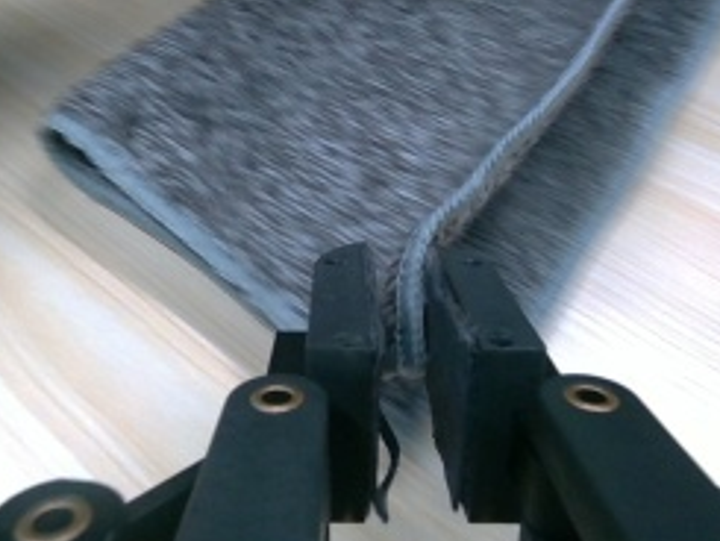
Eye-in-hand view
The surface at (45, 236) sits 17.2 centimeters from the camera.
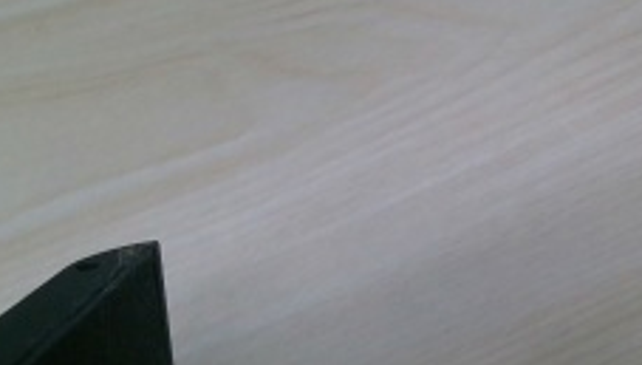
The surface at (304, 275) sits 13.0 centimeters from the camera.
